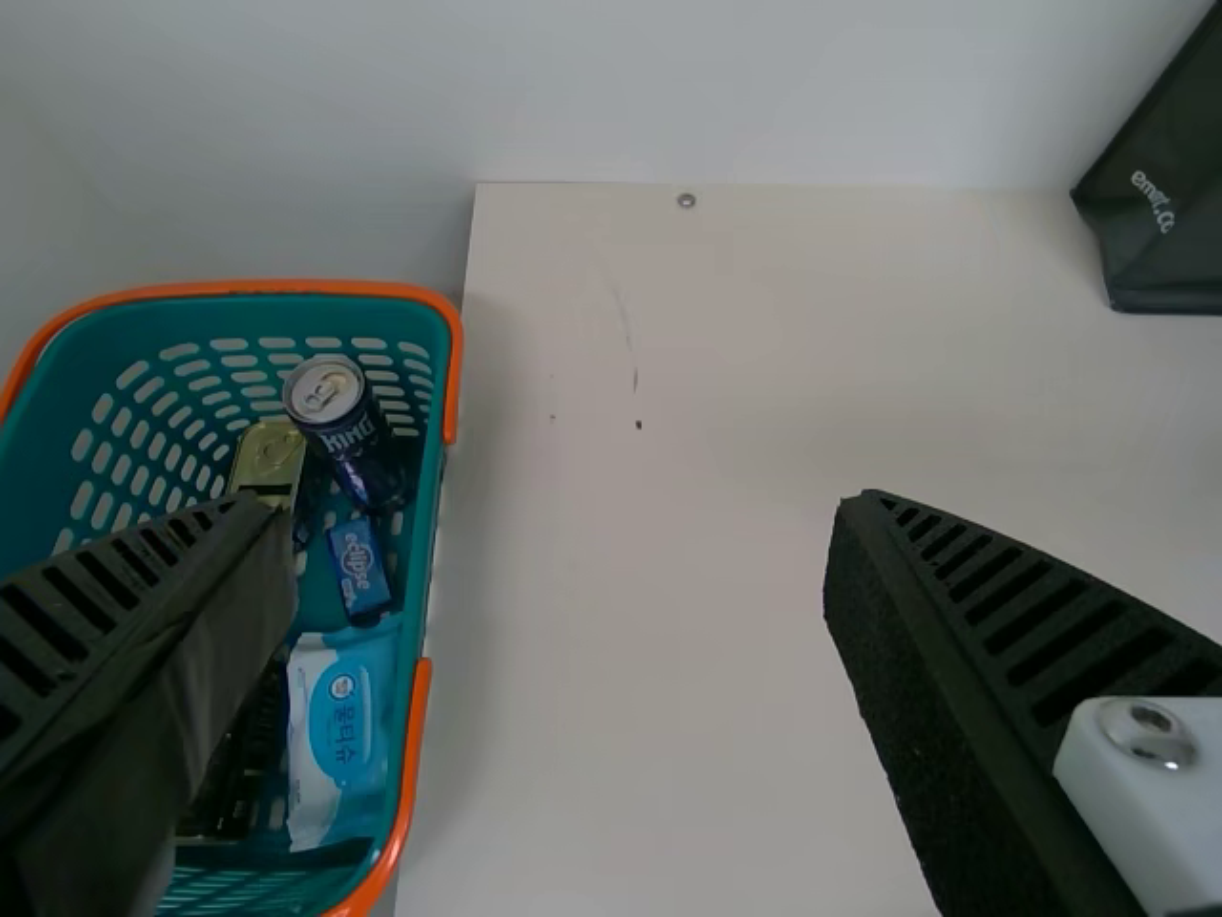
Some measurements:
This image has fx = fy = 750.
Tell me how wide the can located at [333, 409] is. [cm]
5.0 cm
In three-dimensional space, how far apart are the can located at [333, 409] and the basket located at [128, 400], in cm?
15.4 cm
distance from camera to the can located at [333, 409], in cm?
49.1 cm
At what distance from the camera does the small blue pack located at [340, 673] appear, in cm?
50.8 cm
